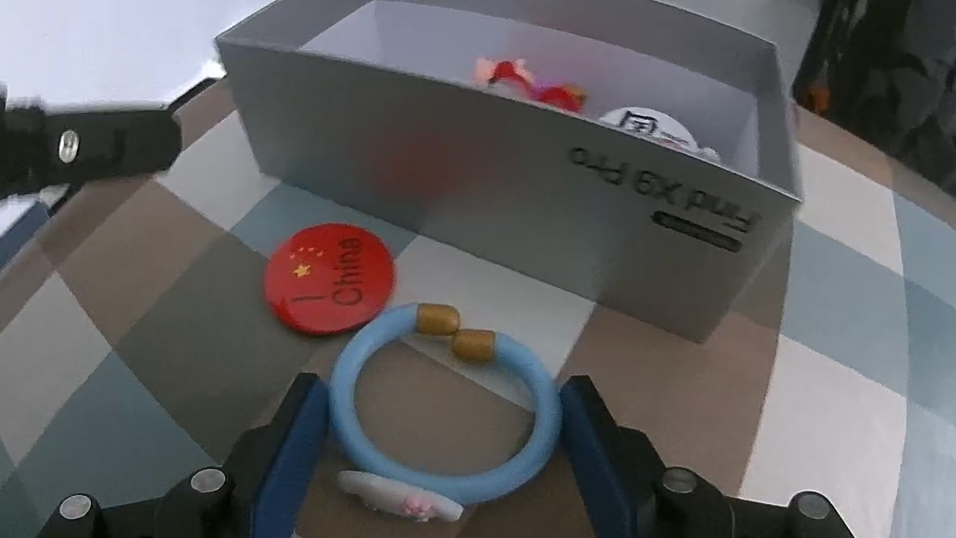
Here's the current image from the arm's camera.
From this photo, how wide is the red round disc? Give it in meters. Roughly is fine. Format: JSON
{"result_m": 0.04}
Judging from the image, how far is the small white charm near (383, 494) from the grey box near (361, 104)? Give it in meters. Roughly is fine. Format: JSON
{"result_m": 0.10}
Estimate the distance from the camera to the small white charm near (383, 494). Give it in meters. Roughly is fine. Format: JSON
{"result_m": 0.10}
